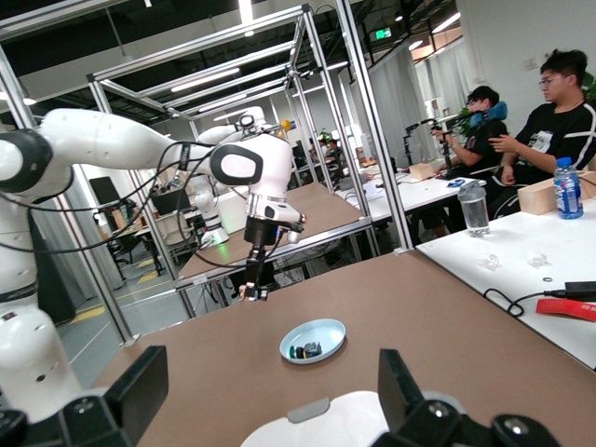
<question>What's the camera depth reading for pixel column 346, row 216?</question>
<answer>229 cm</answer>
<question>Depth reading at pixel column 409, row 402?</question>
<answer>11 cm</answer>
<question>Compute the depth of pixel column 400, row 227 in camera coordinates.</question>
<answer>140 cm</answer>
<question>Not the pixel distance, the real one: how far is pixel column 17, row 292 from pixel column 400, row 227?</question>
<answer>119 cm</answer>
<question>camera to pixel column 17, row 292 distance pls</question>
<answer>66 cm</answer>
